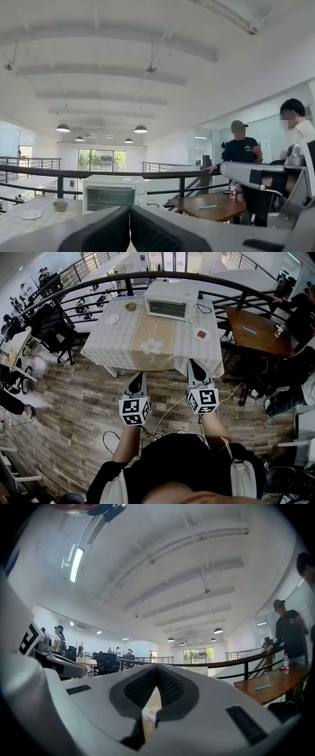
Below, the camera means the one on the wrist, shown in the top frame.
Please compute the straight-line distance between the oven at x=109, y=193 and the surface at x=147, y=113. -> 5.57 m
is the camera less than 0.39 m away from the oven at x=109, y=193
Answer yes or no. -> no
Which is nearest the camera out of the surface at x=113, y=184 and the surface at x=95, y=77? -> the surface at x=113, y=184
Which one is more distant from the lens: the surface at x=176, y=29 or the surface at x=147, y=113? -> the surface at x=147, y=113
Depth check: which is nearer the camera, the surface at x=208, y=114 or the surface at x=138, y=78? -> the surface at x=208, y=114
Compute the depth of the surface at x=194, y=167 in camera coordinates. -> 3.32 m
